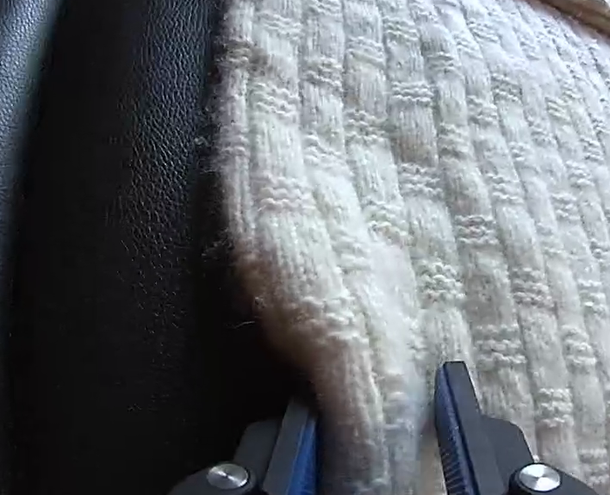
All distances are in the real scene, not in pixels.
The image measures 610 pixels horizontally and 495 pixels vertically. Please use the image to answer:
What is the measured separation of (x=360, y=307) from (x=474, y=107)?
10.7cm

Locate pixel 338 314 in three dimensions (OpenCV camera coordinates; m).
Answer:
(0.007, 0.015, 0.119)

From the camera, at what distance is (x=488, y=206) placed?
16.7cm

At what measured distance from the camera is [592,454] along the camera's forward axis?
136 millimetres

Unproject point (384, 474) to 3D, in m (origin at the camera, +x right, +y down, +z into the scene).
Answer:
(0.016, 0.050, 0.107)

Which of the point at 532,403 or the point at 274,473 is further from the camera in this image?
the point at 532,403

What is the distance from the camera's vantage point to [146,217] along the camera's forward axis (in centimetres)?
14.1

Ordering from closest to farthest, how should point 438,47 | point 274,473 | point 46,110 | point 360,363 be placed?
point 274,473, point 360,363, point 46,110, point 438,47

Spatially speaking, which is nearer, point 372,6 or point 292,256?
point 292,256

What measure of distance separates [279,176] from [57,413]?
0.085 metres

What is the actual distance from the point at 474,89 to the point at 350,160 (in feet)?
0.242

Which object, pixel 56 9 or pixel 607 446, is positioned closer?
pixel 607 446

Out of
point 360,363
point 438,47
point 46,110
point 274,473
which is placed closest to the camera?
point 274,473

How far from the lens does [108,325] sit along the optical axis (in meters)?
0.126

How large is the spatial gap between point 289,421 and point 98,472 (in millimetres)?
50

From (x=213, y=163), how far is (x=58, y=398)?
7.6 centimetres

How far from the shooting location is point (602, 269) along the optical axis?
0.571 feet

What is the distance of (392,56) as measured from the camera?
0.613ft

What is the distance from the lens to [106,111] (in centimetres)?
15.3

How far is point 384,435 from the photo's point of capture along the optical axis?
0.110 meters

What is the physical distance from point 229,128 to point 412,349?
0.259ft

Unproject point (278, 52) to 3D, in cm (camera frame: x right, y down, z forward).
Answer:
(-1.0, -6.3, 16.5)

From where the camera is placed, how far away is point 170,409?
121mm
